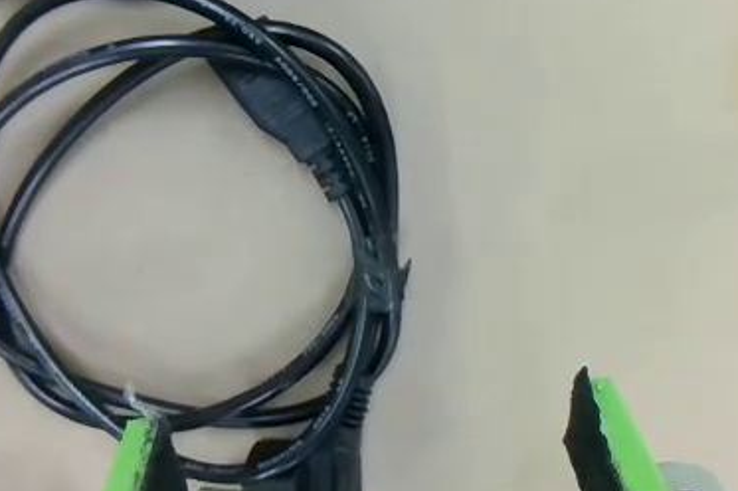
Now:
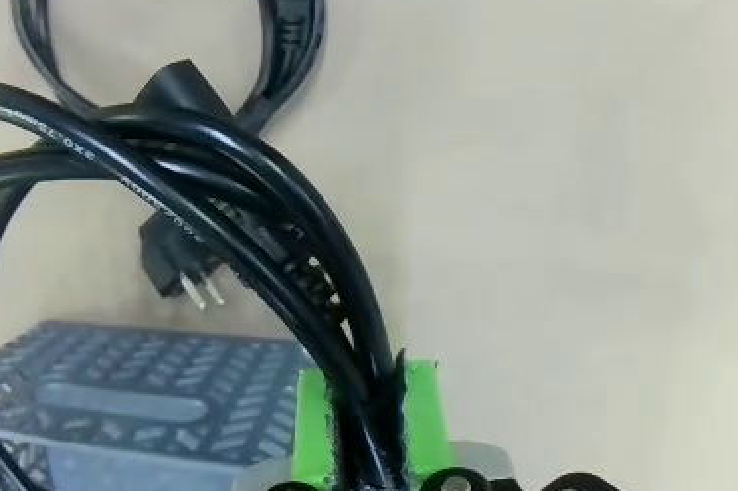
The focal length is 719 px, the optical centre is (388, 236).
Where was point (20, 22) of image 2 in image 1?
out of view
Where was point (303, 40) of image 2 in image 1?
out of view
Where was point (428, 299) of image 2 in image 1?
out of view
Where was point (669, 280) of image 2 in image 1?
out of view
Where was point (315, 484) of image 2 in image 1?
on the gripper
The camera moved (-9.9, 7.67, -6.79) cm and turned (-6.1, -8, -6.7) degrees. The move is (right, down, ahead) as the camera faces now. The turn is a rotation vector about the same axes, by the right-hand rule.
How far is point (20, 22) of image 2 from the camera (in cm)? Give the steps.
Same point in image 1: out of view, so can't triangulate
Depth ≈ 31.1 cm
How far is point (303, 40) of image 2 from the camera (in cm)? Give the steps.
Same point in image 1: out of view, so can't triangulate
Depth ≈ 30.7 cm
